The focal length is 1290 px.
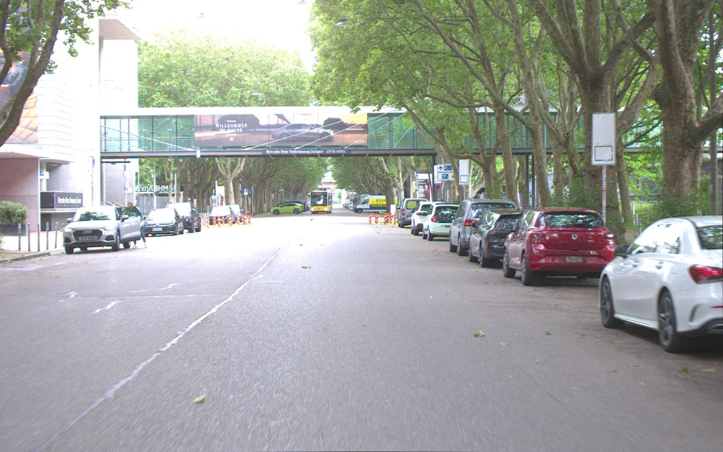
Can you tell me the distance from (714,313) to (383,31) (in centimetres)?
4546

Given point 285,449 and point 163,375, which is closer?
point 285,449

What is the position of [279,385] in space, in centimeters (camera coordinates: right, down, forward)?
(-67, 139, 1099)

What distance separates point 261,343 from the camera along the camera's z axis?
556 inches

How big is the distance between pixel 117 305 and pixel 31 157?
57.2m

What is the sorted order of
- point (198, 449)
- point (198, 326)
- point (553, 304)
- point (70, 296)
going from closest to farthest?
point (198, 449) → point (198, 326) → point (553, 304) → point (70, 296)

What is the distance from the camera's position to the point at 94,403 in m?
9.87

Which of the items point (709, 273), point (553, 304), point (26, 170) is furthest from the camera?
point (26, 170)

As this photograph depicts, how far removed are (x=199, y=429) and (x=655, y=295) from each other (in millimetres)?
7285

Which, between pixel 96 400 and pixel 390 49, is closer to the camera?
pixel 96 400

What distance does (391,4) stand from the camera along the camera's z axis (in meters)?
50.6

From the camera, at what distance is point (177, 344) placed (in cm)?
1398

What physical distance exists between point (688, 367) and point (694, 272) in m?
1.19

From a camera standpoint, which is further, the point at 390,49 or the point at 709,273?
the point at 390,49

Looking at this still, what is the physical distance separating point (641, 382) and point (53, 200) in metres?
66.5

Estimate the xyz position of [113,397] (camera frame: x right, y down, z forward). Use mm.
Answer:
(-1932, 1376, 10169)

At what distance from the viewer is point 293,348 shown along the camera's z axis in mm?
13724

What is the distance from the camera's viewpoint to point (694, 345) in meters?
13.2

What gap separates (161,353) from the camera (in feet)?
43.2

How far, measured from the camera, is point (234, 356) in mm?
12879

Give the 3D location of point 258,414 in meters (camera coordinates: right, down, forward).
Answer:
(-0.74, 1.40, 9.42)

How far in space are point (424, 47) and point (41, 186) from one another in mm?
28841

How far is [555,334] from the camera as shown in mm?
15498
